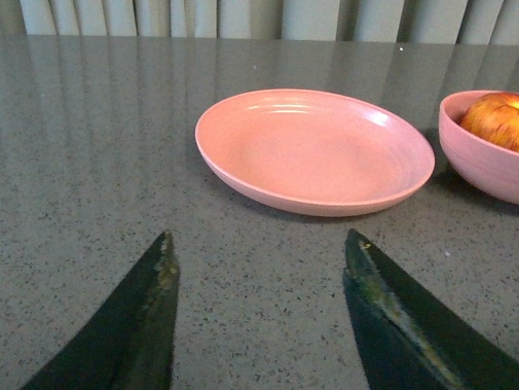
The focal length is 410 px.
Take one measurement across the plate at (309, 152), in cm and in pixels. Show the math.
Real size ≈ 17.9 cm
Edge pixels: (195, 138), (433, 167)
Size in pixels = √((433 − 195)² + (167 − 138)²) = 240 px
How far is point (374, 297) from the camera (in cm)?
7.9
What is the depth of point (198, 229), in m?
0.275
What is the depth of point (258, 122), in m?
0.404
